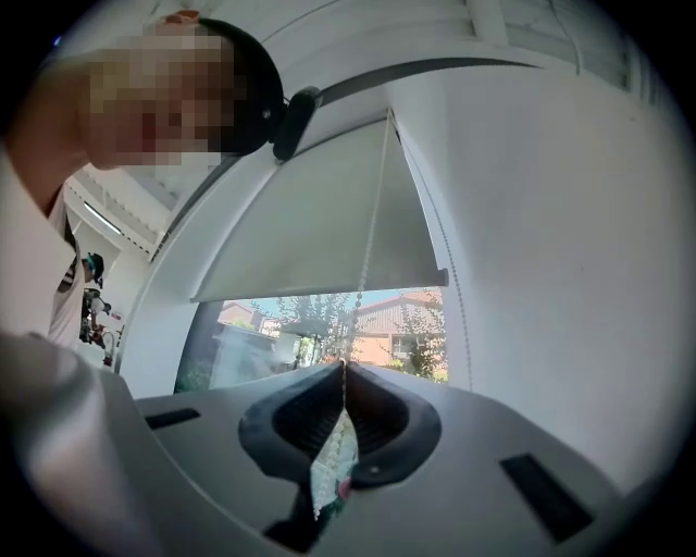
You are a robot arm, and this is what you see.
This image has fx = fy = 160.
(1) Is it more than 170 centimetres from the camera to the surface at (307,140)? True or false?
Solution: False.
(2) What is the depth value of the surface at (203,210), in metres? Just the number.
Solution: 0.592
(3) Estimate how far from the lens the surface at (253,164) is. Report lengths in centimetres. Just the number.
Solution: 84.3
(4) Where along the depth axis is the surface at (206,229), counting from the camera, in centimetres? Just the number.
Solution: 60.6
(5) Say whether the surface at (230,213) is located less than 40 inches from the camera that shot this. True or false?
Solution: True.
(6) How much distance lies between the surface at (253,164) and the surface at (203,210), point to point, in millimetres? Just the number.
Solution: 486
